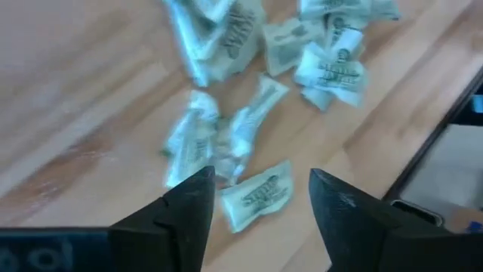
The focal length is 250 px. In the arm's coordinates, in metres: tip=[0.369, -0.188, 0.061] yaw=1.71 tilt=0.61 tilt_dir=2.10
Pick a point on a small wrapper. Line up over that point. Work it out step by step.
Small wrapper: pixel (257, 197)
Going straight down, the gripper lands at: (214, 159)
Error right in the picture ≈ 0.034 m
Error up in the picture ≈ -0.032 m
Picture right, in the arm's axes = (cos(yaw), sin(yaw)) = (cos(1.71), sin(1.71)) = (-0.139, 0.990)
Picture up, in the arm's axes = (-sin(yaw), cos(yaw)) = (-0.990, -0.139)
Move = error right · picture right + error up · picture up = 0.034 · (-0.139, 0.990) + (-0.032) · (-0.990, -0.139) = (0.027, 0.038) m
New position = tip + move = (0.369, -0.188) + (0.027, 0.038) = (0.396, -0.150) m
Distance to move = √(0.027² + 0.038²) = 0.047 m
Lined up to begin with (within 0.02 m)? 0.047 ≥ 0.02, so no
